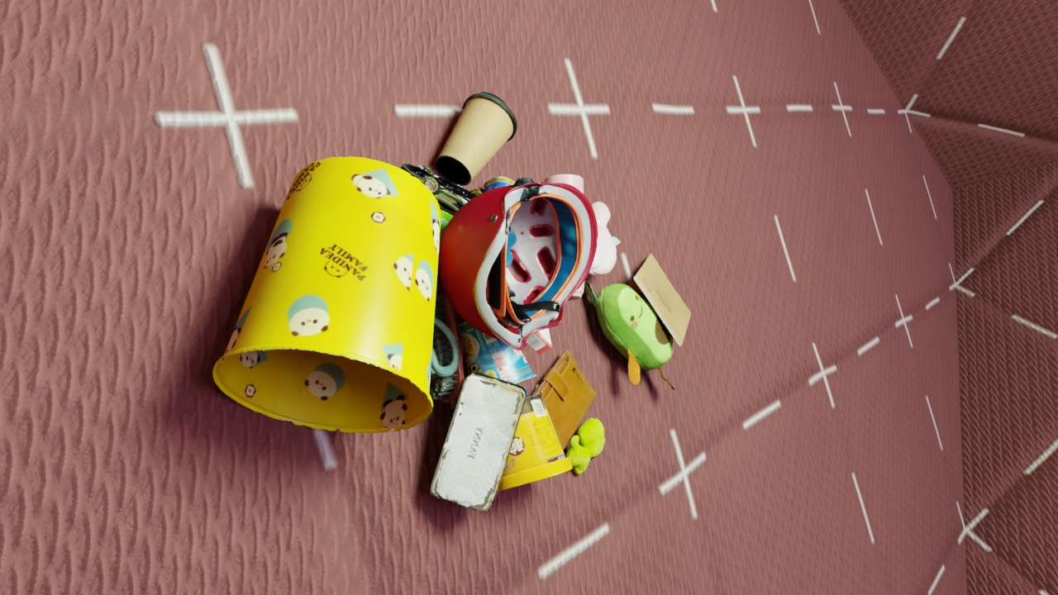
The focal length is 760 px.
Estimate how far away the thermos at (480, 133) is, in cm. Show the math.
Edges: (504, 102), (438, 173)
Physical size across the line of sight ≈ 14.8 cm
Apparent size = sqrt((504 - 438)^2 + (173 - 102)^2) = 97 px
Distance = focal length * physical size / apparent size = 760 * 14.8 / 97 = 116.0 cm
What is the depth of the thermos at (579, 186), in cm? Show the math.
Edges: (571, 174), (571, 296)
Physical size across the line of sight ≈ 19.9 cm
Apparent size = 296 - 174 = 122 px
Distance = focal length * physical size / apparent size = 760 * 19.9 / 122 = 124.0 cm
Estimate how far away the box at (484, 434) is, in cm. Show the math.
Edges: (498, 379), (458, 504)
Physical size across the line of sight ≈ 17.3 cm
Apparent size = sqrt((498 - 458)^2 + (504 - 379)^2) = 131 px
Distance = focal length * physical size / apparent size = 760 * 17.3 / 131 = 100.4 cm
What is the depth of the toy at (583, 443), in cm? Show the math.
Edges: (603, 425), (570, 462)
Physical size across the line of sight ≈ 8.0 cm
Apparent size = sqrt((603 - 570)^2 + (462 - 425)^2) = 50 px
Distance = focal length * physical size / apparent size = 760 * 8.0 / 50 = 121.6 cm
